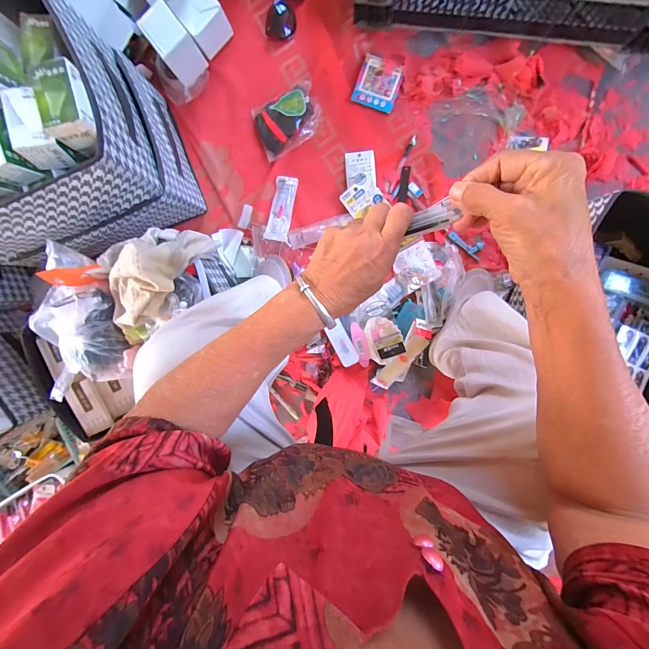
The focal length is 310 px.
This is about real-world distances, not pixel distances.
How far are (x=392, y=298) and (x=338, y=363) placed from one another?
20.3 centimetres

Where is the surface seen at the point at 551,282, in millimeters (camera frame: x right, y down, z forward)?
(152, -28, 207)

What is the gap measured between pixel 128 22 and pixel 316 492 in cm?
89.9

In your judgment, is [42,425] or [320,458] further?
[42,425]

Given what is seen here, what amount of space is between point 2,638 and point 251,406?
0.265 metres

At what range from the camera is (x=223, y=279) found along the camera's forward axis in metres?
0.647

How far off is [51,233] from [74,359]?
0.767ft

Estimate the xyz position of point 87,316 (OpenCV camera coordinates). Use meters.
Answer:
(-0.413, -0.014, 0.536)

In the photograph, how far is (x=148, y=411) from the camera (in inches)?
10.27

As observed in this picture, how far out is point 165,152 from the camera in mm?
613

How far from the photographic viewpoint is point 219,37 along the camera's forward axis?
2.244 feet

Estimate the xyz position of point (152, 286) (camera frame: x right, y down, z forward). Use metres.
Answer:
(-0.277, -0.062, 0.497)

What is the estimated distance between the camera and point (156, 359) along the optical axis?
31.5cm

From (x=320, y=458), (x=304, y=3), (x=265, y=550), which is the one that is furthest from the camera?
(x=304, y=3)

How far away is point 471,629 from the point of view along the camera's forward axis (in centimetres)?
13.9

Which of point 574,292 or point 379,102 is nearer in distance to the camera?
point 574,292

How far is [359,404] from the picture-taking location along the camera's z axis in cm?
67.8

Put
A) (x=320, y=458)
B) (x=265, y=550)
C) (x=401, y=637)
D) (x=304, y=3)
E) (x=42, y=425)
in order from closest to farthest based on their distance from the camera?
(x=401, y=637) → (x=265, y=550) → (x=320, y=458) → (x=304, y=3) → (x=42, y=425)

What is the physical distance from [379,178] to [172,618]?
757 mm

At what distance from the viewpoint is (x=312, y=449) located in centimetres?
29.5

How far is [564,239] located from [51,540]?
0.337 metres

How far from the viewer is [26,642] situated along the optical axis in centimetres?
11.5

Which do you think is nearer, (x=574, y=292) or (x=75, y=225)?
(x=574, y=292)
